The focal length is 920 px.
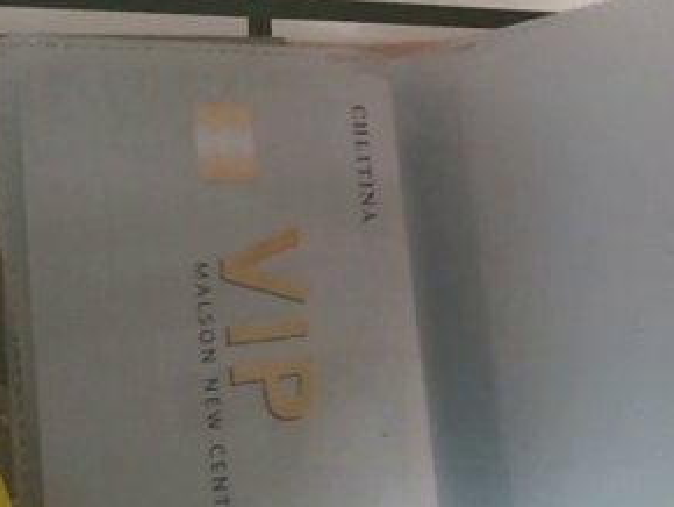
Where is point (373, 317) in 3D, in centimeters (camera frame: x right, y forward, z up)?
(0.6, 13.8, -0.9)

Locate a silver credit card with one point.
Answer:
[238,340]

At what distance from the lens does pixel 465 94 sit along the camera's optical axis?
0.482 ft

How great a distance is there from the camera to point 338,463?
13.6 centimetres

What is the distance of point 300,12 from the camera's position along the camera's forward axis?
6.00 inches

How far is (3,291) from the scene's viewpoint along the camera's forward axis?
0.125 meters

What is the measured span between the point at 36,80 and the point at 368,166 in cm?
4.8

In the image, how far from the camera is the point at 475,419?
0.146 meters

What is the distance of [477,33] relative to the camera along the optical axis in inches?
6.30

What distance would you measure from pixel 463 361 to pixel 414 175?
31 millimetres

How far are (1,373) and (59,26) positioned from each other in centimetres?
5.1

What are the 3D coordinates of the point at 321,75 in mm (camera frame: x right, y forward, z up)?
(-2, 140, 27)

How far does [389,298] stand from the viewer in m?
0.140

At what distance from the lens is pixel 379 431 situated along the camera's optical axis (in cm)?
13.8

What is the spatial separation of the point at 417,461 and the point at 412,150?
0.158ft
